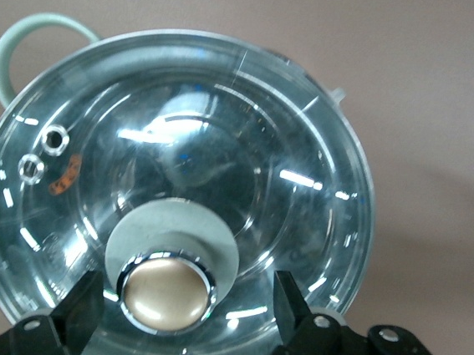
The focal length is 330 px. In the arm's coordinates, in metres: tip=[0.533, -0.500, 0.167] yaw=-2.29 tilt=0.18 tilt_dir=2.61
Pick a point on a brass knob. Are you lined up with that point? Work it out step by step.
Brass knob: at (166, 291)
Where the gripper would land: (188, 280)
Offset right in the picture ≈ -0.009 m
Offset up in the picture ≈ 0.009 m, after correcting for the viewing angle (in raw pixels, the point is below the landing spot)
Picture right, in the arm's axes = (cos(yaw), sin(yaw)) = (cos(-2.29), sin(-2.29)) = (-0.659, -0.752)
Picture up, in the arm's axes = (-sin(yaw), cos(yaw)) = (0.752, -0.659)
Move = offset right · picture right + offset up · picture up = -0.009 · (-0.659, -0.752) + 0.009 · (0.752, -0.659) = (0.013, 0.001) m
New position = tip + move = (0.533, -0.500) + (0.013, 0.001) = (0.546, -0.499) m
Distance to move = √(0.013² + 0.001²) = 0.013 m
Lined up (within 0.02 m)? 0.013 < 0.02, so yes
